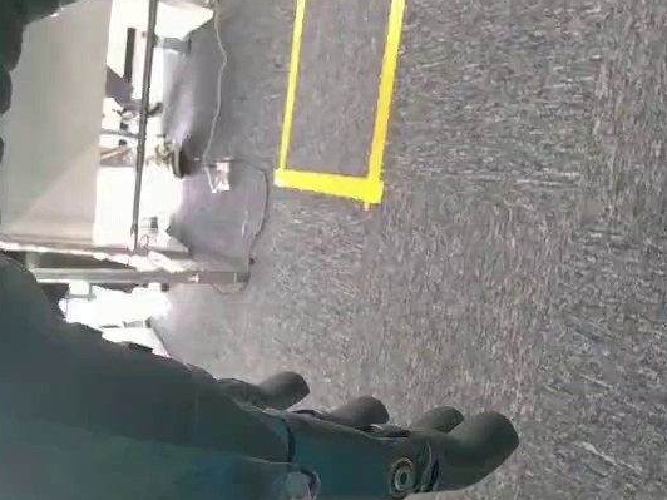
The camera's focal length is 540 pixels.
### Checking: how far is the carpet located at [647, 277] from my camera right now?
50.5 cm or so.

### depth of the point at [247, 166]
Roughly 133.0 cm from the viewpoint.

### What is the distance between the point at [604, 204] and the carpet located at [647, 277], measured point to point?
~9.1 cm

